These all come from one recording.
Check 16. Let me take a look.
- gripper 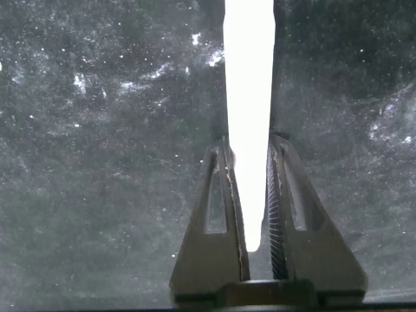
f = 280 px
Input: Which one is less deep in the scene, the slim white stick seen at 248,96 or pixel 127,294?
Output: slim white stick seen at 248,96
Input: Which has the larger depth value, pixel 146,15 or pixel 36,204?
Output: pixel 36,204
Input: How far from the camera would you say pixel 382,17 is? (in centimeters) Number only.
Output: 8.9
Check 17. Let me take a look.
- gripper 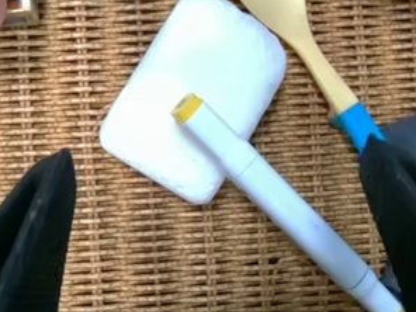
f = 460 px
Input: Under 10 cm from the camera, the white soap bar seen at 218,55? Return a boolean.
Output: false
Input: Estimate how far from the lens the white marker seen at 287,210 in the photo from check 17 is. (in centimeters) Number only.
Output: 20.1
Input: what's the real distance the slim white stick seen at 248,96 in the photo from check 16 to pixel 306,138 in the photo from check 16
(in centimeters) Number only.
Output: 3.5
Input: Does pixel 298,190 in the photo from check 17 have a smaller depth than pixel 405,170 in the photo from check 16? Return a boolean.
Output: false
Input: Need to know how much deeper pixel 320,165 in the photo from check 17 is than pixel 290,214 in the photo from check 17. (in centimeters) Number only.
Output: 3.3
